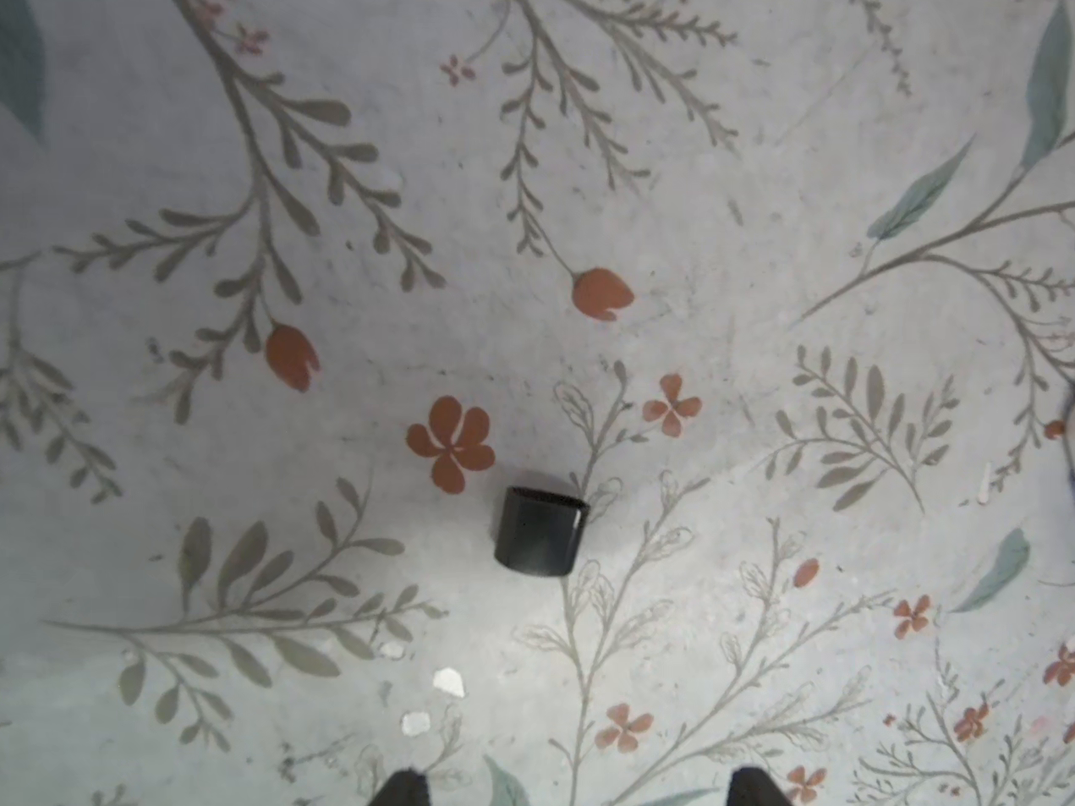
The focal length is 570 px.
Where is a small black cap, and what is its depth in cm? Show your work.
Pixel: (540, 530)
Edge pixels: (531, 575), (549, 490)
Size in the image = sqrt((549 - 531)^2 + (575 - 490)^2) = 87 px
Physical size ≈ 1.7 cm
Depth = focal length * physical size / size in the image = 570 * 1.7 / 87 = 11.1 cm
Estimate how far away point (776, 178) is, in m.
0.116
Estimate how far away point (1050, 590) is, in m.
0.171
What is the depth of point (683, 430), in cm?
12.7
